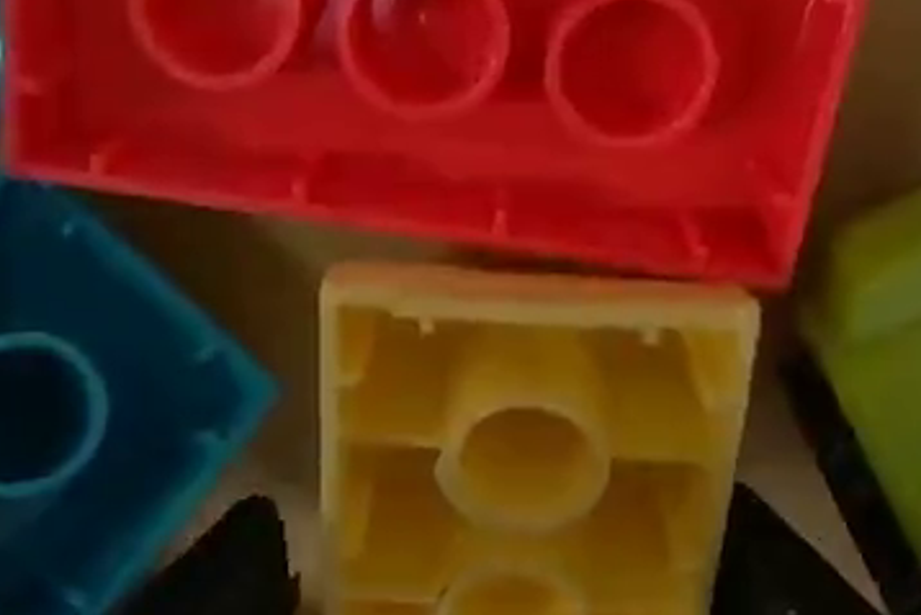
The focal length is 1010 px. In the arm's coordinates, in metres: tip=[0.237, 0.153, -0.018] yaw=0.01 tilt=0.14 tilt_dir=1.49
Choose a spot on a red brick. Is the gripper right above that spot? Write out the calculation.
Red brick: at (423, 27)
Spot straight below the gripper: (495, 544)
Error right in the image ≈ -0.006 m
Error up in the image ≈ 0.048 m
Image right, in the arm's axes = (cos(yaw), sin(yaw)) = (cos(0.01), sin(0.01)) = (1.000, 0.010)
Image up, in the arm's axes = (-sin(yaw), cos(yaw)) = (-0.010, 1.000)
Move = error right × image right + error up × image up = -0.006 × (1.000, 0.010) + 0.048 × (-0.010, 1.000) = (-0.006, 0.048) m
Goal = tip + move = (0.237, 0.153) + (-0.006, 0.048) = (0.231, 0.201) m
Length of the move = √((-0.006)² + 0.048²) = 0.048 m
Lined up (within 0.02 m)? 0.048 ≥ 0.02, so no
